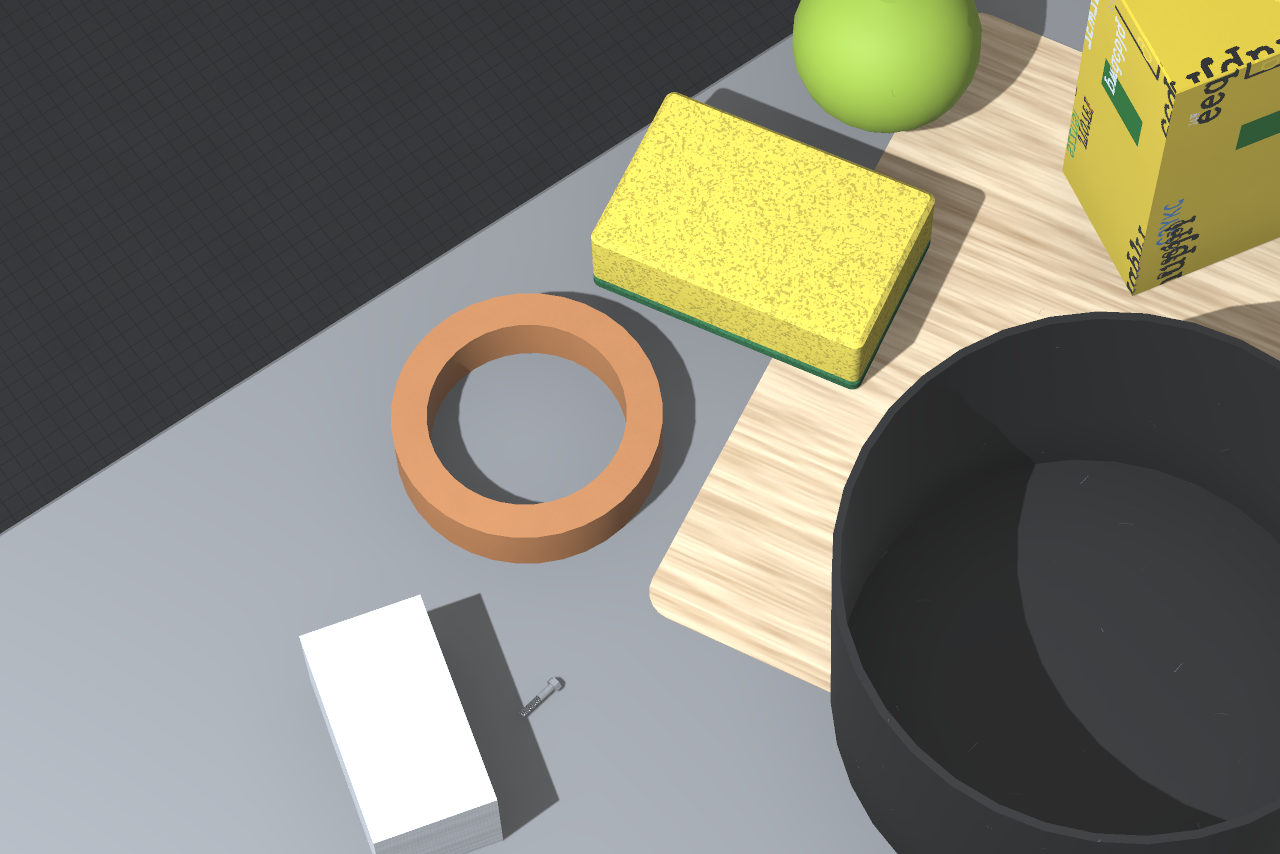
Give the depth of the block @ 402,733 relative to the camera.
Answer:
135 cm
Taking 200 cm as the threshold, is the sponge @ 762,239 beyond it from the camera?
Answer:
no
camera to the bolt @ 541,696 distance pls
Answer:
140 cm
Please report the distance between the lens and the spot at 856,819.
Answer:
138 cm
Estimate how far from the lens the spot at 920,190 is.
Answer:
145 cm
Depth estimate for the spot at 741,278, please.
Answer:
144 cm
